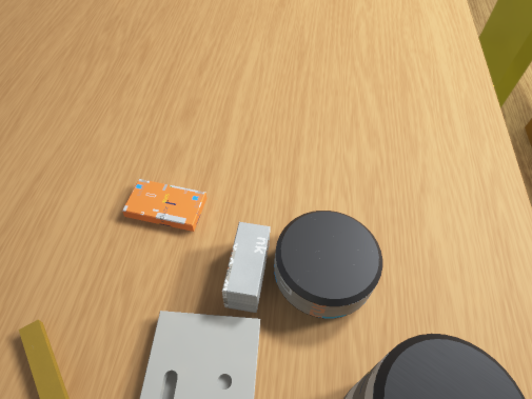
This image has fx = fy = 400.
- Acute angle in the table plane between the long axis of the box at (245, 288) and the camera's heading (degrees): 7 degrees
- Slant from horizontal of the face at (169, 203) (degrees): 0 degrees
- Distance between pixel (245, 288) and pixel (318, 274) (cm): 5.6 centimetres
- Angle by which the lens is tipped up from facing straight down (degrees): 36 degrees
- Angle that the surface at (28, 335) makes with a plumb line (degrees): 90 degrees
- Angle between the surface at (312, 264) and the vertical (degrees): 90 degrees
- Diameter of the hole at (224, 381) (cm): 1.0 centimetres
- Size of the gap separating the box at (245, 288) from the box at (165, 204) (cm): 4.3 centimetres
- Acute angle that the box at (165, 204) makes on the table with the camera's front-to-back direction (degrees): 79 degrees
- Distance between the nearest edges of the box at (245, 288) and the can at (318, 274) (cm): 0.7 centimetres
